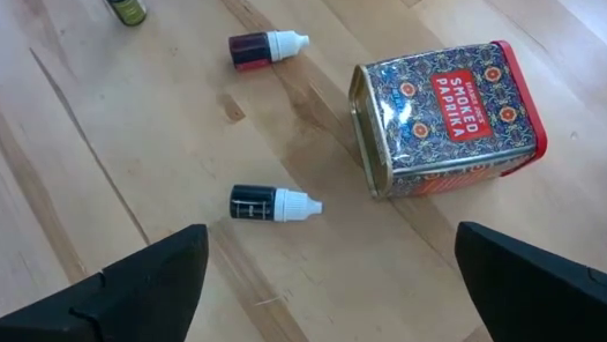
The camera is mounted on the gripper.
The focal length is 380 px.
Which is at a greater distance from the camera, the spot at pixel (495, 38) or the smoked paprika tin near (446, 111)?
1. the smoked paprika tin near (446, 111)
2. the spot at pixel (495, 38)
2
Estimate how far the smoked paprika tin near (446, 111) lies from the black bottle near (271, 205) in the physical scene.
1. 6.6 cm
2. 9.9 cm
2
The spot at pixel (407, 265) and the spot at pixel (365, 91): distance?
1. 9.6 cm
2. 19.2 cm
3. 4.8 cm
1
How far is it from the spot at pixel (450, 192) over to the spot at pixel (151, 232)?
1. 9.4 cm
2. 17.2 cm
2
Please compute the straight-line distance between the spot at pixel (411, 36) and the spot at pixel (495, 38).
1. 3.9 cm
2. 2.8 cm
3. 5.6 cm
3
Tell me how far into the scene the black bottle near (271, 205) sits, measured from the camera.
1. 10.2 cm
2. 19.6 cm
2
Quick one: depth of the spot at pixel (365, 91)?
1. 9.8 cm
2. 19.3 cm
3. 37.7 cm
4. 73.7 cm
2
